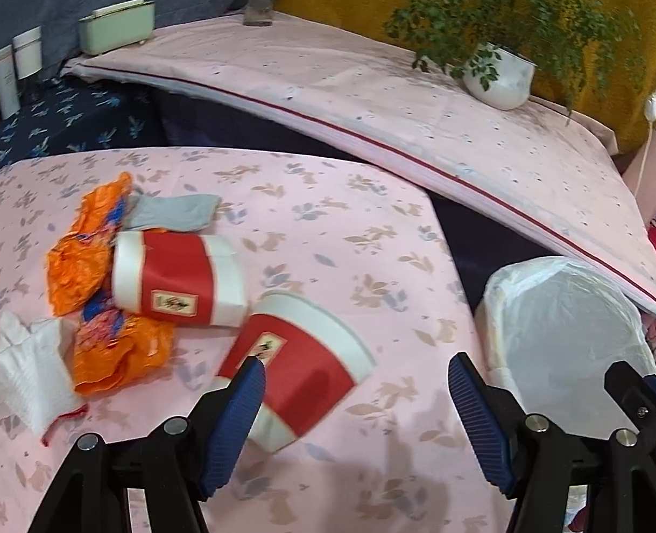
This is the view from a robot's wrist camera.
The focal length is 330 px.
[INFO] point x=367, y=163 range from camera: 40.6 cm
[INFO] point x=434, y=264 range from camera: 29.8 cm
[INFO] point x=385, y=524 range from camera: 15.0 cm
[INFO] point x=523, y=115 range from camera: 63.2 cm
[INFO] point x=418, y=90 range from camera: 54.8 cm
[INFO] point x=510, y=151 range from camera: 45.0 cm
